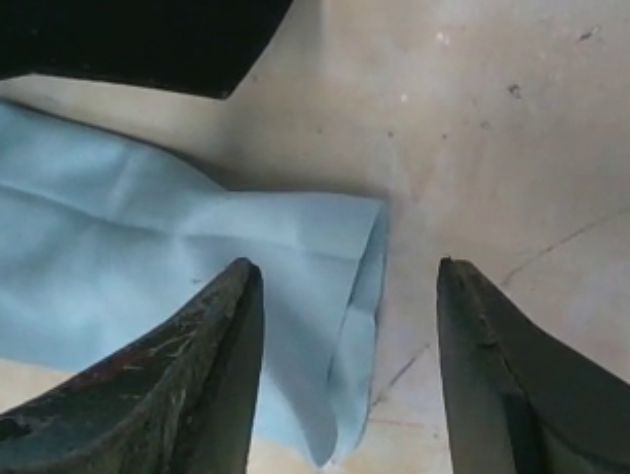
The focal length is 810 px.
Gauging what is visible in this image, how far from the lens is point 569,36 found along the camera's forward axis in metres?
0.148

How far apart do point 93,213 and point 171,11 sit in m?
0.056

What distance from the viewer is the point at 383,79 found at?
165 mm

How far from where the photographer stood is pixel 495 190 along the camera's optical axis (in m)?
0.160

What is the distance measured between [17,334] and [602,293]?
14.2cm

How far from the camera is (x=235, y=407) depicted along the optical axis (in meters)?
0.120

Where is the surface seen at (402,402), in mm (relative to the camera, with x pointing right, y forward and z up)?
(19, 178, -36)

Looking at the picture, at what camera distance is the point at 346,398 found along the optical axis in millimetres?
181

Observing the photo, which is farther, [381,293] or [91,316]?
[91,316]

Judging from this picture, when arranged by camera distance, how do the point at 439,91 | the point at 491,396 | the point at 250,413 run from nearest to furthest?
the point at 491,396
the point at 250,413
the point at 439,91

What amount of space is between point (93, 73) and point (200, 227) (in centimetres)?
4.0

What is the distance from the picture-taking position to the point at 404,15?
0.527ft

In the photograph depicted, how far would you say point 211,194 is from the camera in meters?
0.180

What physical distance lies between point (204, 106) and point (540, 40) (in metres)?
0.077

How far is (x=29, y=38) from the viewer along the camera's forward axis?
0.174 metres

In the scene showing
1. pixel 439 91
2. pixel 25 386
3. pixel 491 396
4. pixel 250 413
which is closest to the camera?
pixel 491 396

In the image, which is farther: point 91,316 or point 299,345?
point 91,316

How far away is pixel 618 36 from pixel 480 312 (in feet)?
0.214

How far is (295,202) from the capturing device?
171 millimetres

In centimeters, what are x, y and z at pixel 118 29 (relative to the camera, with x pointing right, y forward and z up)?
(-4.0, 16.6, 4.3)

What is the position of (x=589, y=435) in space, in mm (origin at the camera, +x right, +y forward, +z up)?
(25, 72, -18)

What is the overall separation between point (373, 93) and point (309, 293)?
44mm

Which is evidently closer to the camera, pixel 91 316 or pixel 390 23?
pixel 390 23
